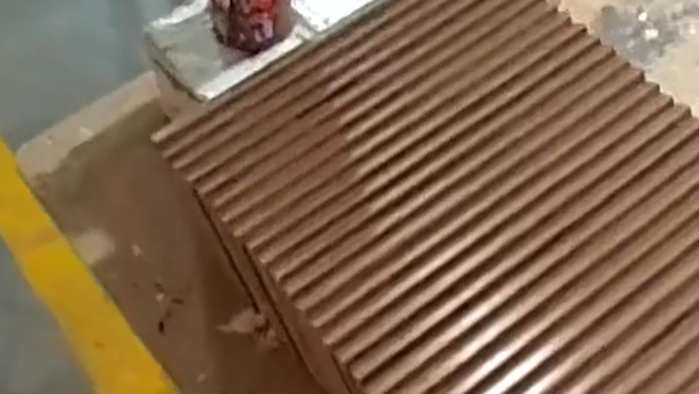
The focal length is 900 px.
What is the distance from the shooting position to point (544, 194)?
59.3cm

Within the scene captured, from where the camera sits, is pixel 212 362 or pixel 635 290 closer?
pixel 635 290

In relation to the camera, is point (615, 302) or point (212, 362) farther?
point (212, 362)

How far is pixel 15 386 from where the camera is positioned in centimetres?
151.1

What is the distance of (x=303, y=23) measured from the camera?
684 millimetres

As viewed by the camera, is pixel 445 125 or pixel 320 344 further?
pixel 445 125

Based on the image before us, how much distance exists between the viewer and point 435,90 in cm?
64.4

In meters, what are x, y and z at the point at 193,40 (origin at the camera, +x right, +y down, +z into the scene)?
(-0.120, -0.121, 0.691)

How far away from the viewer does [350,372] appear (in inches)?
20.31

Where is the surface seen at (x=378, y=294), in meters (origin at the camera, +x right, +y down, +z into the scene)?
(0.018, 0.060, 0.553)

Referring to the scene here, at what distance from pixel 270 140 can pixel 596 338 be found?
251 mm

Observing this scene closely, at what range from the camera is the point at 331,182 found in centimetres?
60.1

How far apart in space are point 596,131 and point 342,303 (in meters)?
0.216

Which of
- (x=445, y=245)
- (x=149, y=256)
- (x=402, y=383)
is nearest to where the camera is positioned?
(x=402, y=383)

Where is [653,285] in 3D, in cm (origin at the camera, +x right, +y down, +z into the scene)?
(18.7, 5.5, 55.0)

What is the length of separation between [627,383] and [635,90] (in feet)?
0.714

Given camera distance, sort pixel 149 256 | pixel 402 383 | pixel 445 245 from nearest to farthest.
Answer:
pixel 402 383 < pixel 445 245 < pixel 149 256

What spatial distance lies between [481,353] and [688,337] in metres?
0.124

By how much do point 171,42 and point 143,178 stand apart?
0.121 m

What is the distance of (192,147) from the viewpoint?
60.9 cm

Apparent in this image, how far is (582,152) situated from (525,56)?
0.091 metres

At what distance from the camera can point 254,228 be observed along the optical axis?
576 millimetres

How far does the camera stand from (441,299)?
21.74 inches
